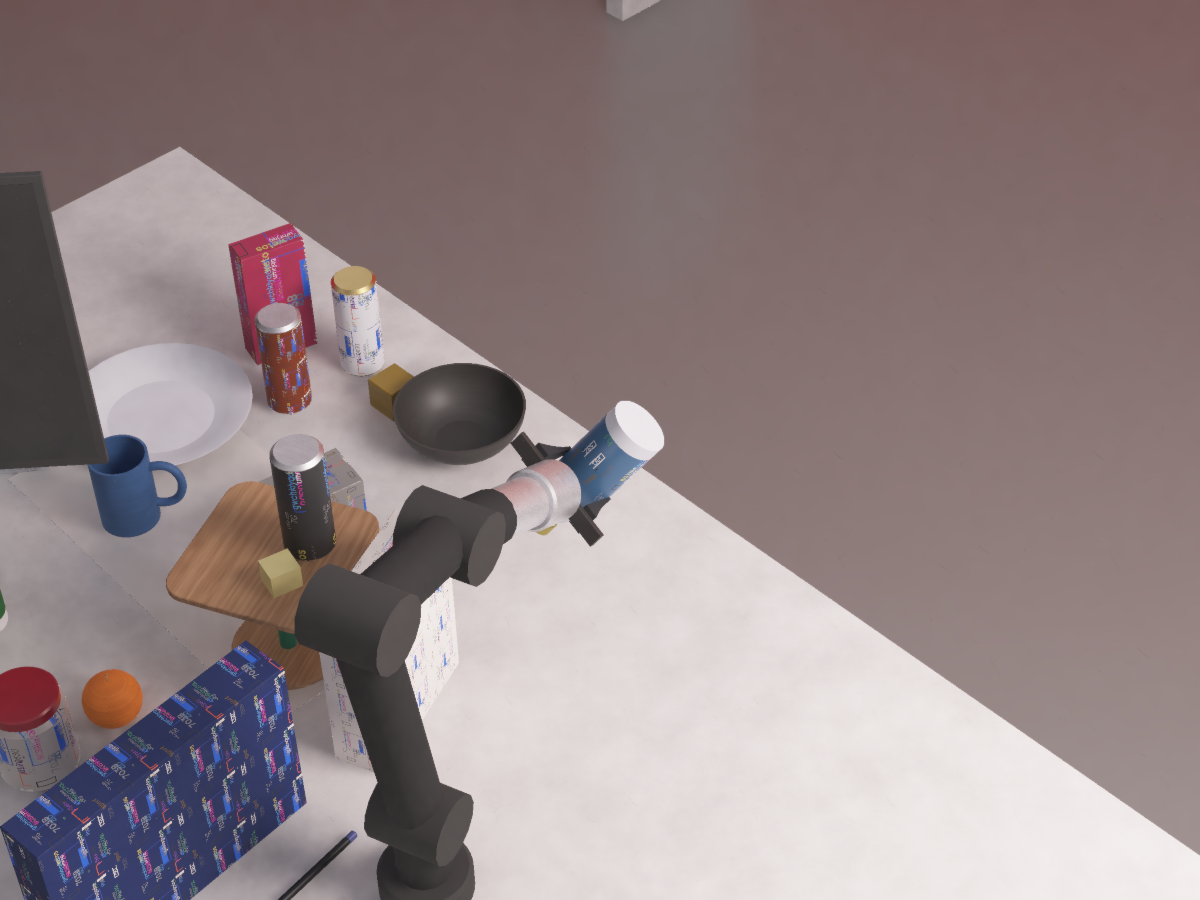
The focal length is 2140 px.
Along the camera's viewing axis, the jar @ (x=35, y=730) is 207 centimeters out.
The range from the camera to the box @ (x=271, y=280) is 253 centimeters.
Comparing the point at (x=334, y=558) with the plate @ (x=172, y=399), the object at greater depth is the plate @ (x=172, y=399).
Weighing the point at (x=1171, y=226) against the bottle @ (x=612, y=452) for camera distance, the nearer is the bottle @ (x=612, y=452).
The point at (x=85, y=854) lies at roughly 188 centimeters from the camera.
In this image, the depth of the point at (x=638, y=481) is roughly 245 centimeters.
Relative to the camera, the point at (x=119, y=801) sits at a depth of 188 centimeters.
